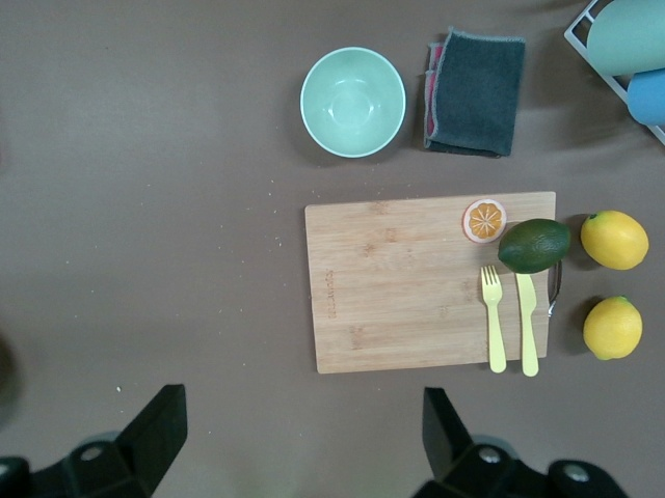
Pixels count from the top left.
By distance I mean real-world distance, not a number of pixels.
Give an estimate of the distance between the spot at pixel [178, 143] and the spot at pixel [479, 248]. 0.418 m
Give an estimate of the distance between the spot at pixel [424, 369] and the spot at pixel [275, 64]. 0.464 m
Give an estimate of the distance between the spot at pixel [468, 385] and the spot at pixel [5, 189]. 0.693 m
